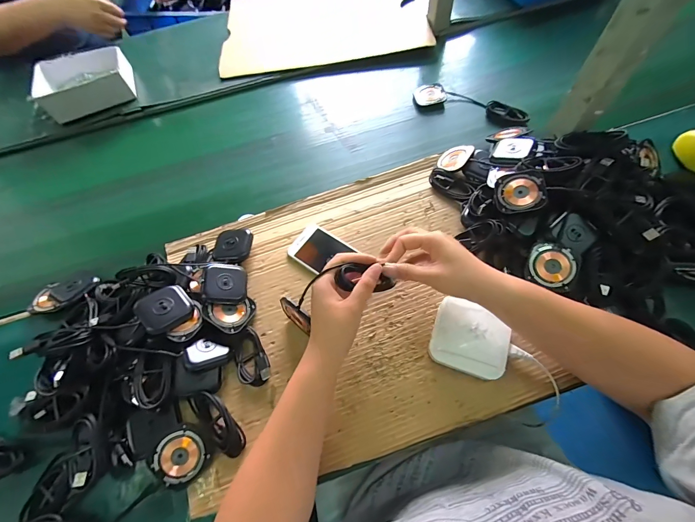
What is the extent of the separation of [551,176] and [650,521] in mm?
371

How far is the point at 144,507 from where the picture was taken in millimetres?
358

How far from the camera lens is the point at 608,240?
40.6 centimetres

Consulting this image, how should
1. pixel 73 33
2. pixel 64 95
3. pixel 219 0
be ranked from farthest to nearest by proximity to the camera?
pixel 219 0 > pixel 73 33 > pixel 64 95

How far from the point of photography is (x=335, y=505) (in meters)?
0.465

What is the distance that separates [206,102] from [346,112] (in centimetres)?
31.0

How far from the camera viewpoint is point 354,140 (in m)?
0.601

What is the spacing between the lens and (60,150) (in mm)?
658

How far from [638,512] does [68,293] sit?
68.4 centimetres

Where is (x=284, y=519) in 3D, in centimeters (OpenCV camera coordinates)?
(-6.0, 24.8, 30.1)

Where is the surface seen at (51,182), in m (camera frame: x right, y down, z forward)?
(-0.616, -0.163, 0.654)

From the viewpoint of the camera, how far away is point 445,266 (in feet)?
1.116

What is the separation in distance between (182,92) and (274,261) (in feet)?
1.655

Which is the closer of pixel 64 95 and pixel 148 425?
pixel 148 425

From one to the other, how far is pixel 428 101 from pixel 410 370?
518 mm

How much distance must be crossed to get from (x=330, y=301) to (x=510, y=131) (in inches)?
17.44

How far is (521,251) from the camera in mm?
448

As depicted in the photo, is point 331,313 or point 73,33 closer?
point 331,313

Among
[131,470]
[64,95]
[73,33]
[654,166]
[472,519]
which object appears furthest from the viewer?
[73,33]

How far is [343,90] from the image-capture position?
67.4 centimetres

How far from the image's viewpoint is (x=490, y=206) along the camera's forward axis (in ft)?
1.525

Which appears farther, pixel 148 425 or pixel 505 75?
pixel 505 75

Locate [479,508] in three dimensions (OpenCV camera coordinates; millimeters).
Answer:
(118, 221, 280)
